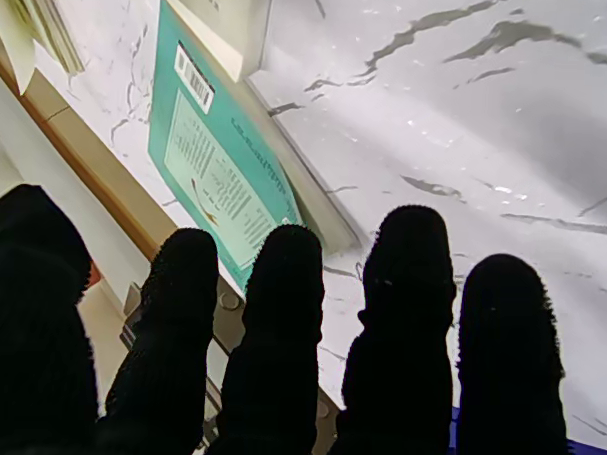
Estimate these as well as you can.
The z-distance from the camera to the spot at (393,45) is 16.2cm.
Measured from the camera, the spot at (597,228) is 14.3cm away.
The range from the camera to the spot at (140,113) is 42.3cm.
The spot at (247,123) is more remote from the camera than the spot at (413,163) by 6.4cm.
